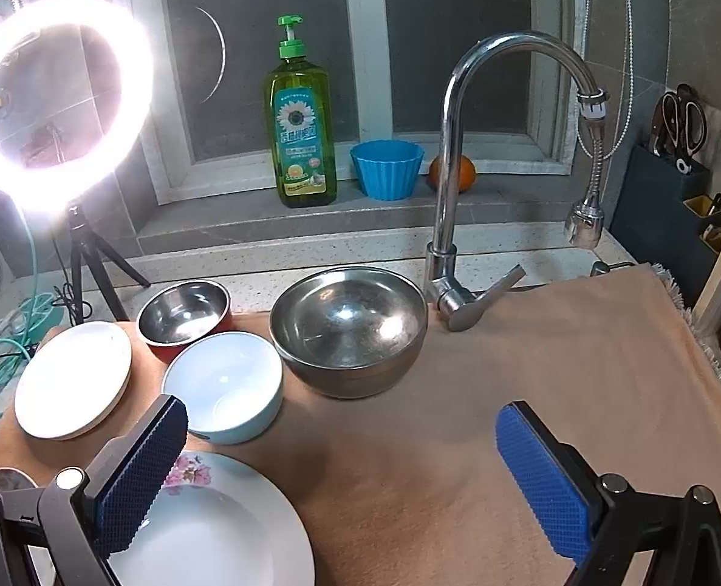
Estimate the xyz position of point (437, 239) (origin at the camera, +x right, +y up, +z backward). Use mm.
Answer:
(83, 57, -396)

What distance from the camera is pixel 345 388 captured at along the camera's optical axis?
0.305 m

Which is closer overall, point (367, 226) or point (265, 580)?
point (265, 580)

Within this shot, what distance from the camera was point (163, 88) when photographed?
1.557 ft

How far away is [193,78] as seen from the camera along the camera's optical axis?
1.598ft

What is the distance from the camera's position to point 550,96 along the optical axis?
1.863 ft

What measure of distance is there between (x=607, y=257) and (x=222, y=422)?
0.566 meters

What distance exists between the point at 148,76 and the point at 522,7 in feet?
1.963

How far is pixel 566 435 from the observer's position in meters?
0.286

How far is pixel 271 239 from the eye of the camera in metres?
0.537

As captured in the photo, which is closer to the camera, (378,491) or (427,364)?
(378,491)

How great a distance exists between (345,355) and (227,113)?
0.445 meters

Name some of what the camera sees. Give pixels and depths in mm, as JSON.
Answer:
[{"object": "bench", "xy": [550, 371], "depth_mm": 343}]

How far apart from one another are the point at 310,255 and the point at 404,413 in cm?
30.1

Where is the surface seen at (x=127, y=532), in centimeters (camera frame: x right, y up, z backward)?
(-5.4, -5.6, -6.2)

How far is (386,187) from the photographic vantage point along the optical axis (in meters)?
0.522

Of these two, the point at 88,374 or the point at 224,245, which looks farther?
the point at 224,245

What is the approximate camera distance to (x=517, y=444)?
3.70 inches
